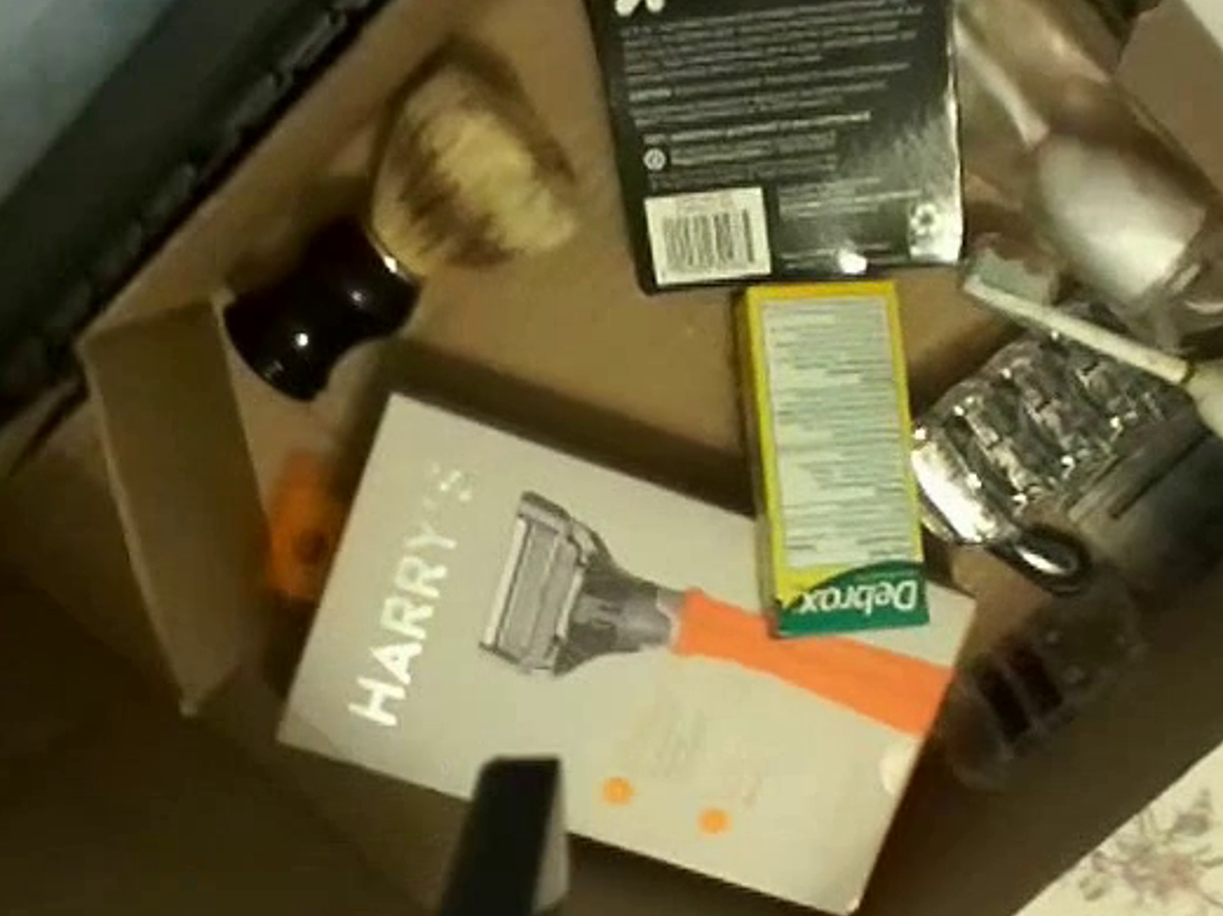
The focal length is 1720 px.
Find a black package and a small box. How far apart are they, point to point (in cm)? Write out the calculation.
Black package: at (775, 73), depth ≈ 47.6 cm
Small box: at (841, 447), depth ≈ 50.1 cm
Gap in the image plane ≈ 10.3 cm
Depth gap = 50.1 - 47.6 = 2.5 cm
Total distance = sqrt(gap in the image plane^2 + depth gap^2) = sqrt(10.3^2 + 2.5^2) = 10.6 cm
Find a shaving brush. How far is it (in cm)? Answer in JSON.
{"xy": [444, 191], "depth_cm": 47.6}
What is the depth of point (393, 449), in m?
0.507
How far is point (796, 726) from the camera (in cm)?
53.2
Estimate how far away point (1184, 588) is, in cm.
54.8
